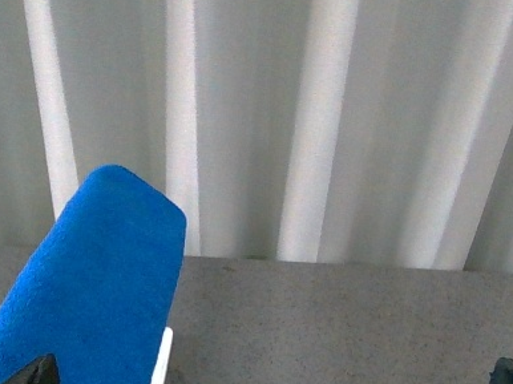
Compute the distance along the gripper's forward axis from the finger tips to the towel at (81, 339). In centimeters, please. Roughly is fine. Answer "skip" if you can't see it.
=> 17
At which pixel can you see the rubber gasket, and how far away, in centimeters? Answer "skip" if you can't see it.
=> skip
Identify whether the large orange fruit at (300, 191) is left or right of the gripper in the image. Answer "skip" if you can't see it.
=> skip
